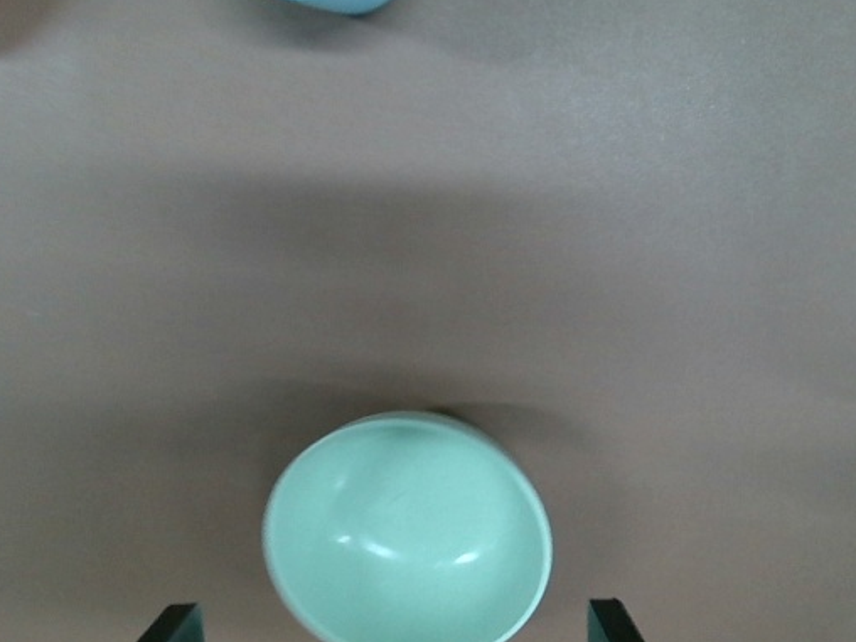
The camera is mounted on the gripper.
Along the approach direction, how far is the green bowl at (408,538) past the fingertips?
18.7 centimeters
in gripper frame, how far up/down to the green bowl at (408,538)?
5.3 centimeters down
